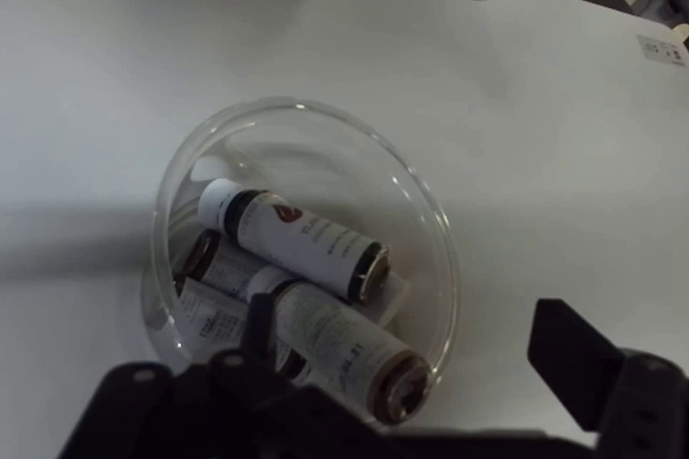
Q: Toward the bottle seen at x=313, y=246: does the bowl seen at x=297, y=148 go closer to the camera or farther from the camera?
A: Closer
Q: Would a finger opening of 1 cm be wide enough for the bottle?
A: No
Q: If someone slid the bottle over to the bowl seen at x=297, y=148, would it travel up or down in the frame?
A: Up
